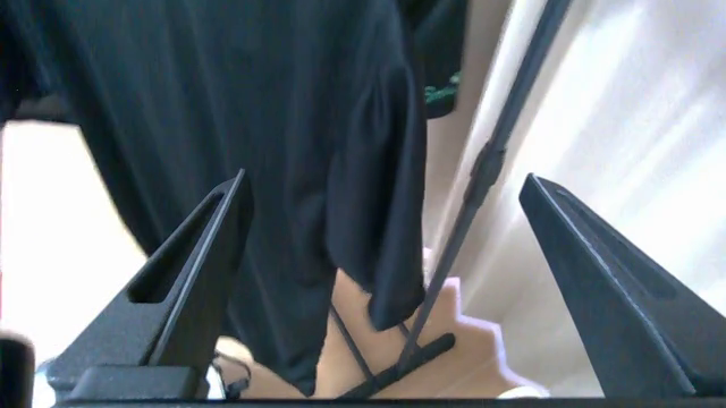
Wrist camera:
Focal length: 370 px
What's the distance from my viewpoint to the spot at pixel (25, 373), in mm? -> Around 394 mm.
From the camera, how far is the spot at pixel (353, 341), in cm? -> Around 107.6 cm.
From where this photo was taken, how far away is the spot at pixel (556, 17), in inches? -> 11.6 in.
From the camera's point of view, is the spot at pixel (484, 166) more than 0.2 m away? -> yes
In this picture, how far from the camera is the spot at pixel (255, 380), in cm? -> Looks like 89.0 cm.
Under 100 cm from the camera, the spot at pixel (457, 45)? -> yes
